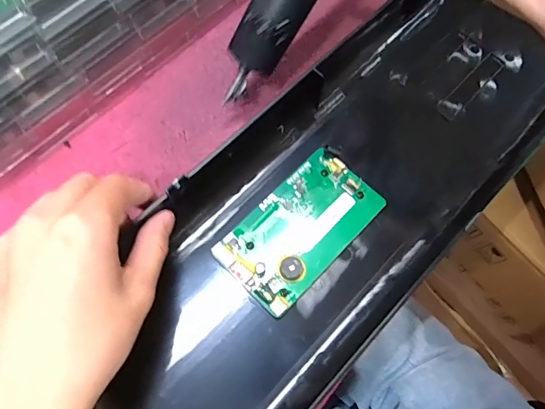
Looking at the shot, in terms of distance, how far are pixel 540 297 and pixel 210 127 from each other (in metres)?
0.510

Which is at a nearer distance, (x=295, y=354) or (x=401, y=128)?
(x=295, y=354)

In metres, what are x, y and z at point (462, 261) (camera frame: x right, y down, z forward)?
(0.291, 0.088, 0.678)

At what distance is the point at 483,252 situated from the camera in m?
0.624

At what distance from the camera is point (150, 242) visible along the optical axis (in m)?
0.245

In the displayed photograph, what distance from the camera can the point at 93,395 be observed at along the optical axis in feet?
0.639

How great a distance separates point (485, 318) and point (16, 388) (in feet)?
2.368

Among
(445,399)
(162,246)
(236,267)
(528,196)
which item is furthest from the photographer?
(528,196)

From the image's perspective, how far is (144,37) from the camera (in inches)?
12.60

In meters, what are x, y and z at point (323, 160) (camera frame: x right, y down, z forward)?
(0.036, -0.031, 0.308)

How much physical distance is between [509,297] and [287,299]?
49.9 cm

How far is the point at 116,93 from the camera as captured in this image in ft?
1.098

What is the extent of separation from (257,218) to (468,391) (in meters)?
0.293

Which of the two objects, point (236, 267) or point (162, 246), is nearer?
point (162, 246)

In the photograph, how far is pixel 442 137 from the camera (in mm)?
380

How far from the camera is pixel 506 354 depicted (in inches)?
29.78

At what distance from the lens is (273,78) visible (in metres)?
0.342

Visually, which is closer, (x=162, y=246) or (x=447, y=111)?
(x=162, y=246)

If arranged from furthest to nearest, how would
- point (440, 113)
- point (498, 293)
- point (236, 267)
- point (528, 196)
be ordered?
1. point (498, 293)
2. point (528, 196)
3. point (440, 113)
4. point (236, 267)

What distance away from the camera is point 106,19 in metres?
0.289

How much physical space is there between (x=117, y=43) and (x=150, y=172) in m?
0.091

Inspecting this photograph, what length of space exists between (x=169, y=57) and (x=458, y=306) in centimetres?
66.1

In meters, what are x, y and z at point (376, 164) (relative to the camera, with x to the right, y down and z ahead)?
(0.098, -0.037, 0.417)
